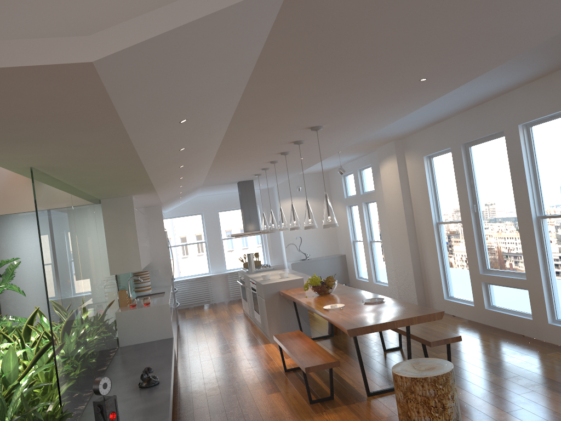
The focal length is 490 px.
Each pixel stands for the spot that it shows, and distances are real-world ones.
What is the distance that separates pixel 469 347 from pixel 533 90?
280 cm

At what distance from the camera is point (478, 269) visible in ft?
20.5

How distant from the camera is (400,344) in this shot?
18.6 feet

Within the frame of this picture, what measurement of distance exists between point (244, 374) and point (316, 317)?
2.79 metres

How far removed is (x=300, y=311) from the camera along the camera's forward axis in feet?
22.6

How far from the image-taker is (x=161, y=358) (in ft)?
17.3

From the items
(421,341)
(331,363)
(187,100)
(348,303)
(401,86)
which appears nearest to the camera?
(187,100)

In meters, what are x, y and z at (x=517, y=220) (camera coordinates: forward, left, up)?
(5.51, -2.69, -0.11)

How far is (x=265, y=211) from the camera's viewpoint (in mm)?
11736

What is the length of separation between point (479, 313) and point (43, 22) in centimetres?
608

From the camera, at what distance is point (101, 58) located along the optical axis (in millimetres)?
1650

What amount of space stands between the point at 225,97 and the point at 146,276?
553 centimetres

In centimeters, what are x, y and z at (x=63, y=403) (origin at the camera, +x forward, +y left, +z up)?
(335, 150, -133)

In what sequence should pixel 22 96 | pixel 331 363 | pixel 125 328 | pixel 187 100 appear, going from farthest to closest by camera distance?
pixel 125 328
pixel 331 363
pixel 187 100
pixel 22 96

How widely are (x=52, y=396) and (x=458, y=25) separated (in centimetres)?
397

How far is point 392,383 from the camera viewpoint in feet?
15.0

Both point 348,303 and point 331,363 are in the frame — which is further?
point 348,303

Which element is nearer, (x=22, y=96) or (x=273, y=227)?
(x=22, y=96)

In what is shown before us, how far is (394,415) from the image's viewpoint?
12.7ft

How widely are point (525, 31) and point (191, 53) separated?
193cm

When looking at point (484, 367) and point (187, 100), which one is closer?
point (187, 100)

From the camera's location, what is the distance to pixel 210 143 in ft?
15.0

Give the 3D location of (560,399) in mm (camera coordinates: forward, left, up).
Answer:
(3742, -2158, -1458)
